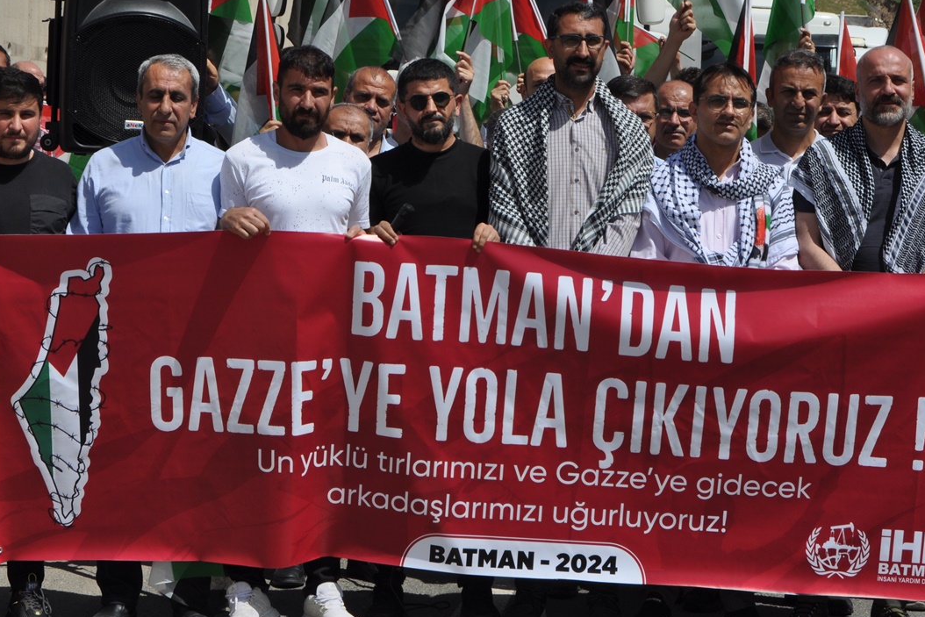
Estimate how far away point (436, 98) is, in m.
7.54
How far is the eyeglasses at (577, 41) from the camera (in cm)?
732.0
